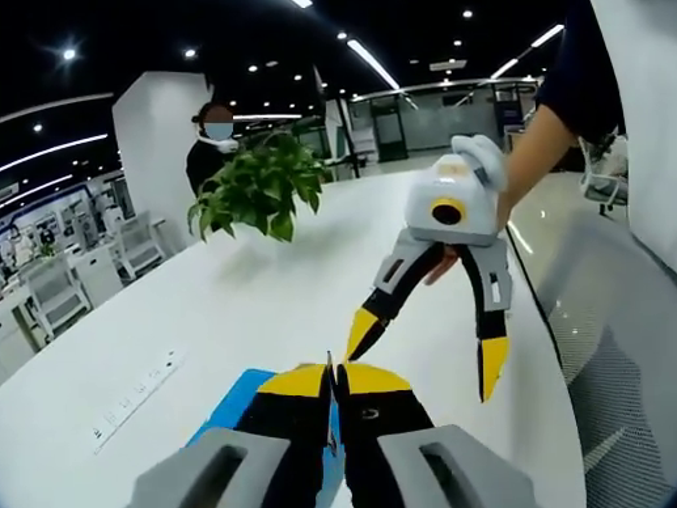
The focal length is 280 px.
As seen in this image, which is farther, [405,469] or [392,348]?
[392,348]

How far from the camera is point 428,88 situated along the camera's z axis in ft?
16.078

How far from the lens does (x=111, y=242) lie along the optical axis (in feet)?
6.695

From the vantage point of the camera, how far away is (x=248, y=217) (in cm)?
63.8

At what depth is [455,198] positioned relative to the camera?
0.181m

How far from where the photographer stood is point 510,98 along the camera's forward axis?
4505mm

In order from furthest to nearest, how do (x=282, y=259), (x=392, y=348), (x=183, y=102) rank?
1. (x=183, y=102)
2. (x=282, y=259)
3. (x=392, y=348)

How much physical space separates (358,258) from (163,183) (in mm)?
2919

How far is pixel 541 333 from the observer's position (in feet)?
0.972

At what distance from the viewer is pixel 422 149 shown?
17.794 ft

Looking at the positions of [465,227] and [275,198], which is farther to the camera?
[275,198]

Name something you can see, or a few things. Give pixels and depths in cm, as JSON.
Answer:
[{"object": "potted plant", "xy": [262, 186], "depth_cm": 61.8}]

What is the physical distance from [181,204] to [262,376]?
3.042 meters

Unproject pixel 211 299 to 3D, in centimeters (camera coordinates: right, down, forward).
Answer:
(-30.2, 11.1, 60.5)

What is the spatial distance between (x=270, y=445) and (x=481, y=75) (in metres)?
6.947

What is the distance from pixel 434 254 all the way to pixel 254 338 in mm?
337

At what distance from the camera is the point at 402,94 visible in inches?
200.53

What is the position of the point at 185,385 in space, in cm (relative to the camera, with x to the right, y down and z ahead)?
(-23.4, 20.8, 34.6)
